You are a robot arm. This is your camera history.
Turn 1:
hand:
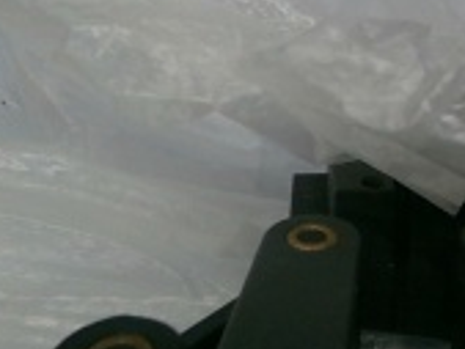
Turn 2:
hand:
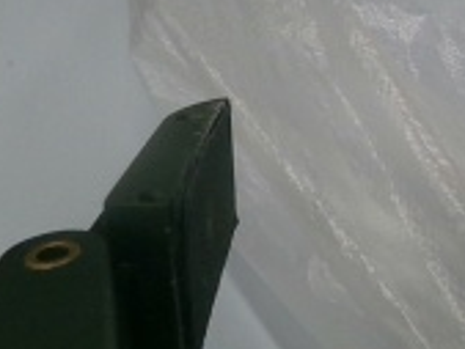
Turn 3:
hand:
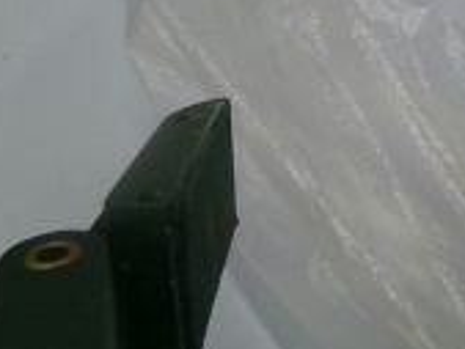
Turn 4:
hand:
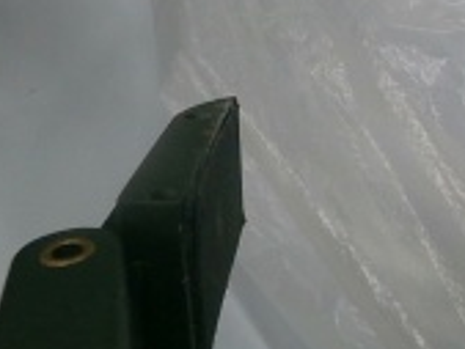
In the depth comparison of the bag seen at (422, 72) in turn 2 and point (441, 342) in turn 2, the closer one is point (441, 342) in turn 2.
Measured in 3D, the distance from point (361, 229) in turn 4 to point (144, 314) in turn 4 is 10 cm.
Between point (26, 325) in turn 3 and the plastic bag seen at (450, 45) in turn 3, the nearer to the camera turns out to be point (26, 325) in turn 3.
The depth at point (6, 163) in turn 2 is 22 cm.
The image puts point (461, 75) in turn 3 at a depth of 16 cm.
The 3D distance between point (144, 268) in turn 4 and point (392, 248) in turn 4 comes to 10 cm.
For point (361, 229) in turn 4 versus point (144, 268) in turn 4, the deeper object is point (361, 229) in turn 4.
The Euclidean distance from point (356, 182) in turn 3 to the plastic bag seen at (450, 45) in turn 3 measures 5 cm.
